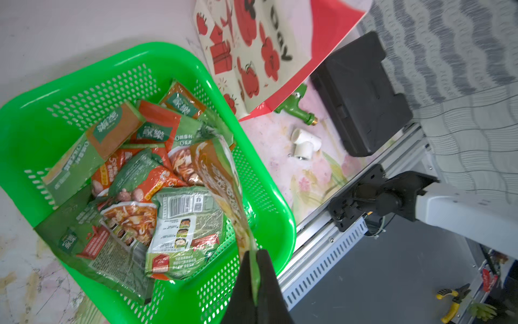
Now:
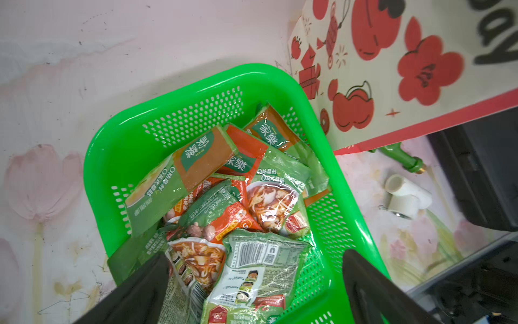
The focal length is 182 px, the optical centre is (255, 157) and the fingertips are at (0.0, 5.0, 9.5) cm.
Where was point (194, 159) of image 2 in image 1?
[106, 132]
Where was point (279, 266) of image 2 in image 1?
[207, 211]
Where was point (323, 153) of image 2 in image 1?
[225, 115]
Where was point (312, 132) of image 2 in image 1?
[216, 100]
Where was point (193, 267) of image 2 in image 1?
[130, 228]
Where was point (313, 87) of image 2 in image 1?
[228, 60]
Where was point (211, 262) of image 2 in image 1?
[146, 220]
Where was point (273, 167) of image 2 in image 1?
[188, 133]
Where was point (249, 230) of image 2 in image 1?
[175, 187]
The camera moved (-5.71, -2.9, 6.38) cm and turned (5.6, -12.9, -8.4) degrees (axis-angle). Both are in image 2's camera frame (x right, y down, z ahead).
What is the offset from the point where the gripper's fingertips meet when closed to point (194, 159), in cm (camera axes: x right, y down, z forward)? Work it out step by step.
Match in image 1: (106, 132)
Lens distortion: small
With the camera's turn undone = (106, 132) rotated by (-5.6, 12.9, 8.4) degrees = (169, 136)
Shift in x = 169 - 194 = -25 px
Pixels from centre = 169 - 255 = -86 px
Depth = (focal length * move right - pixels from centre * move ahead) / shift = (182 * (-5.71) - (-86) * 6.38) / (-25) = (-1039.22 - (-548.68)) / (-25) = -490.54 / (-25) = 19.6 cm
Right of the camera = (x - centre x) * depth / focal length = (194 - 255) * 19.6 / 182 = -6.6 cm
Down from the camera = (y - centre y) * depth / focal length = (159 - 157) * 19.6 / 182 = 0.2 cm
Offset = (right, down, depth) - fingertips = (-6.6, 0.2, 19.6) - (0.0, 5.0, 9.5) = (-6.6, -4.8, 10.1) cm
If I closed now, would that point be between the fingertips? no
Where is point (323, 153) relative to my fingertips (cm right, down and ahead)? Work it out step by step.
Match in image 1: (225, 115)
Lens distortion: small
With the camera's turn undone = (225, 115) rotated by (-5.6, 12.9, 8.4) degrees = (271, 133)
Shift in x = 271 - 323 = -52 px
Pixels from centre = 271 - 255 = 16 px
Depth = (focal length * move right - pixels from centre * move ahead) / shift = (182 * (-5.71) - 16 * 6.38) / (-52) = (-1039.22 - 102.08) / (-52) = -1141.3 / (-52) = 21.9 cm
Right of the camera = (x - centre x) * depth / focal length = (323 - 255) * 21.9 / 182 = 8.2 cm
Down from the camera = (y - centre y) * depth / focal length = (153 - 157) * 21.9 / 182 = -0.5 cm
Offset = (right, down, depth) - fingertips = (8.2, -0.5, 21.9) - (0.0, 5.0, 9.5) = (8.2, -5.5, 12.4) cm
If I closed now, would that point be between the fingertips? no
